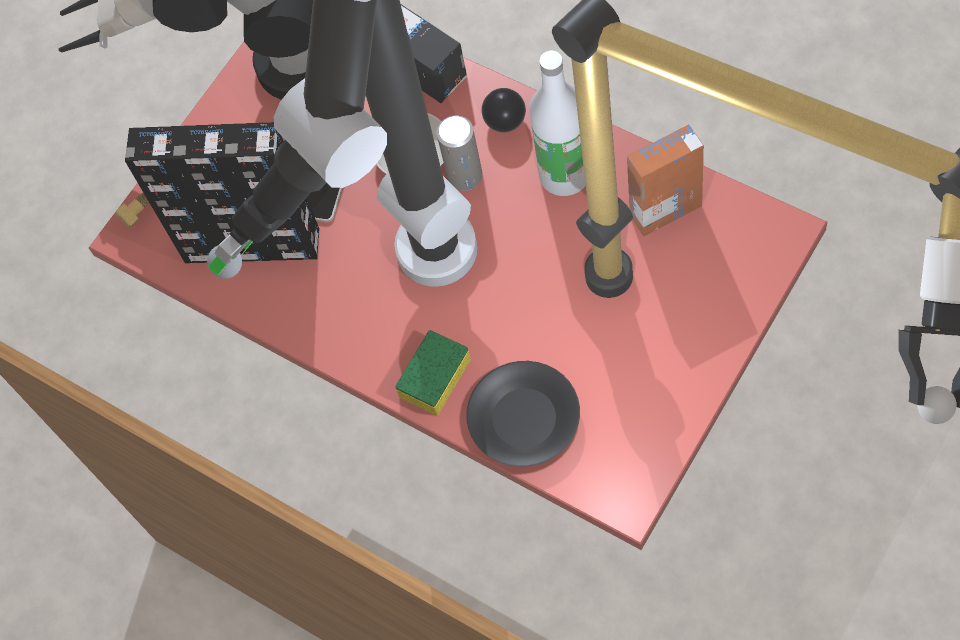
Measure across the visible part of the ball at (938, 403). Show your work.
True span ≈ 4.1 cm
Edges: (929, 421), (947, 389)
Span in pixels = √((947 - 929)² + (421 - 389)²) = 37 px
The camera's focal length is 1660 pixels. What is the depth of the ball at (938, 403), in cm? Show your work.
Distance = focal length · true span / span in pixels = 1660 · 4.1 / 37 = 183.9 cm
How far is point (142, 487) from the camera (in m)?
2.66
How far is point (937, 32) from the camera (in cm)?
350.4
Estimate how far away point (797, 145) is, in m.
3.42
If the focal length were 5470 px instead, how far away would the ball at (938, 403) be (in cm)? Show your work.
Distance = focal length · true span / span in pixels = 5470 · 4.1 / 37 = 606.1 cm
